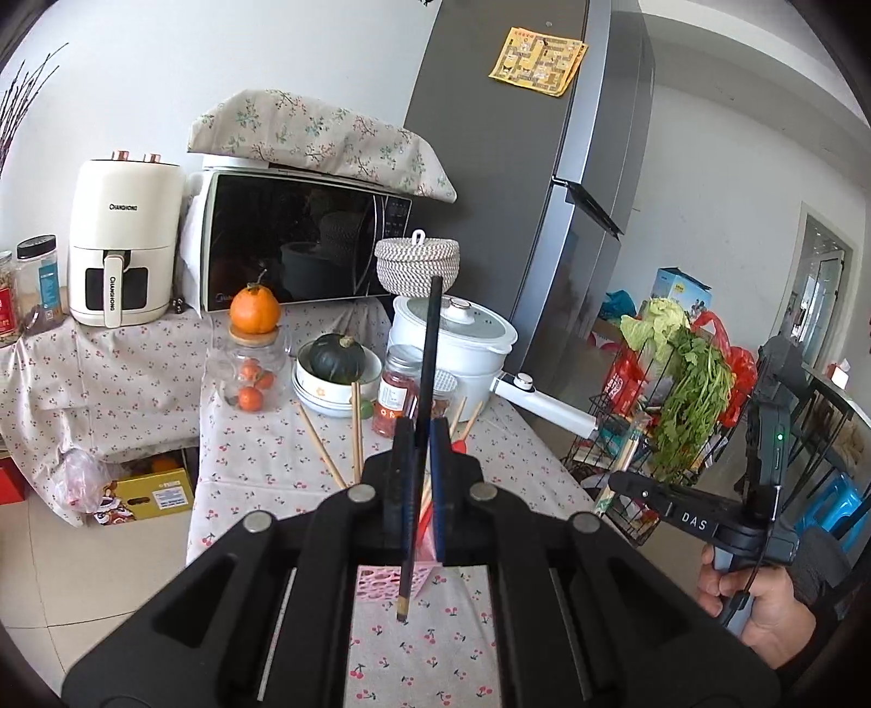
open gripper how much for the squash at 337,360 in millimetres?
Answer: 96 mm.
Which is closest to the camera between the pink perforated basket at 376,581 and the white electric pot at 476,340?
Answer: The pink perforated basket.
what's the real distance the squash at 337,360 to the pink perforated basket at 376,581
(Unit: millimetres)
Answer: 358 mm.
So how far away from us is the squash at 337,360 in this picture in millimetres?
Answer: 539 mm.
